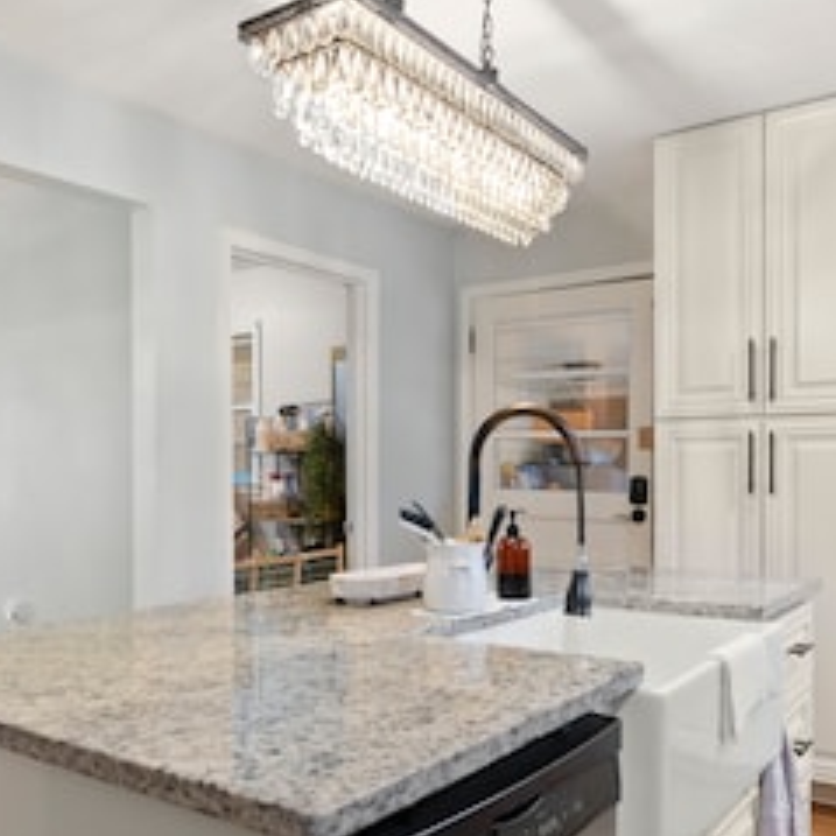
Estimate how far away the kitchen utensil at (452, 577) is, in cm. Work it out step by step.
Opposite edges: (457, 539), (457, 615)
Physical size ≈ 14.9 cm
Apparent size = 615 − 539 = 76 px
Focal length ≈ 960 px
Depth = focal length × physical size / apparent size = 960 × 14.9 / 76 = 188.2 cm
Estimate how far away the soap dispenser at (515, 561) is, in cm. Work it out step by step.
Opposite edges: (512, 511), (514, 601)
Physical size ≈ 19.9 cm
Apparent size = √((514 − 512)² + (601 − 511)²) = 90 px
Depth = focal length × physical size / apparent size = 960 × 19.9 / 90 = 212.3 cm
